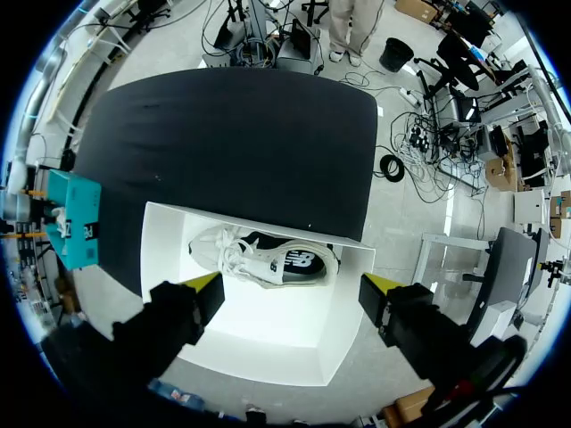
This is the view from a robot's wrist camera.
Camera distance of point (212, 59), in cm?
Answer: 87.9 centimeters
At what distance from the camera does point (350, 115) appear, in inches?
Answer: 15.8 inches
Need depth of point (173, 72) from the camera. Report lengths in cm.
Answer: 40.0 centimeters
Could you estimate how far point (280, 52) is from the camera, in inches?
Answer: 33.3 inches
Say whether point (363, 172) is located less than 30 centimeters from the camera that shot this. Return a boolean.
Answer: false
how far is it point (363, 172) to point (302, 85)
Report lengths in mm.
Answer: 269 millimeters
